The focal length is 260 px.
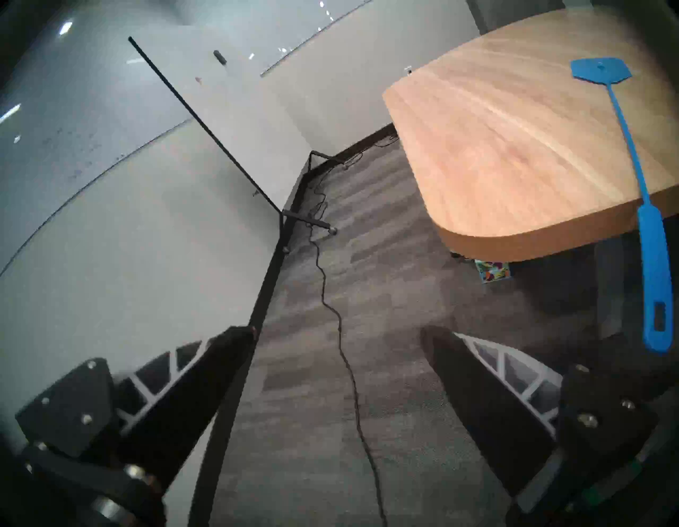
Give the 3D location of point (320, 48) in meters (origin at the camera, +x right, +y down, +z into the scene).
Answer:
(-0.160, -1.993, 2.181)

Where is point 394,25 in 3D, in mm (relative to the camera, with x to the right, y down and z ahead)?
(512, -2107, 1987)

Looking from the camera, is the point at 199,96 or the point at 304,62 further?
the point at 304,62

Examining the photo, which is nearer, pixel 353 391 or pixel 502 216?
pixel 502 216

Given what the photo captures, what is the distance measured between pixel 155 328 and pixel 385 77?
8.974 feet

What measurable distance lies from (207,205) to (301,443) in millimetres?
1443

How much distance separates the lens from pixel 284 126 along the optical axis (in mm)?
2323

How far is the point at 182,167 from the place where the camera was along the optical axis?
59.89 inches

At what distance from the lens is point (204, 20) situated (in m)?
1.996

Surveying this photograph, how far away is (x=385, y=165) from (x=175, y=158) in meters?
1.630

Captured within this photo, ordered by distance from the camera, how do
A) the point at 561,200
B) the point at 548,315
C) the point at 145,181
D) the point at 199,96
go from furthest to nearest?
the point at 199,96 > the point at 145,181 > the point at 548,315 > the point at 561,200

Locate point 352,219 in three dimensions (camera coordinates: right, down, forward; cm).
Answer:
(11.1, -31.5, 193.6)

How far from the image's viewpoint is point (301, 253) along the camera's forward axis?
202.8 cm

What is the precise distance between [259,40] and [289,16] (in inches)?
14.58

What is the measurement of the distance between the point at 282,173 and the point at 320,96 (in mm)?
1103

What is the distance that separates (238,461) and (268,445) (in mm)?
193

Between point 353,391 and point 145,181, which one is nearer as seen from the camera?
point 353,391

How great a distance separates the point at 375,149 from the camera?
264.7 centimetres

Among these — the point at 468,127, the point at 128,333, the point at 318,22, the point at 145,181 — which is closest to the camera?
the point at 468,127

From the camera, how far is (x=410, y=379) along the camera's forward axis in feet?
2.984

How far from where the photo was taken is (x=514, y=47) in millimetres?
499

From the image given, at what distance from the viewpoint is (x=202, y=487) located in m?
0.959

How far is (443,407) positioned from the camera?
0.787 metres
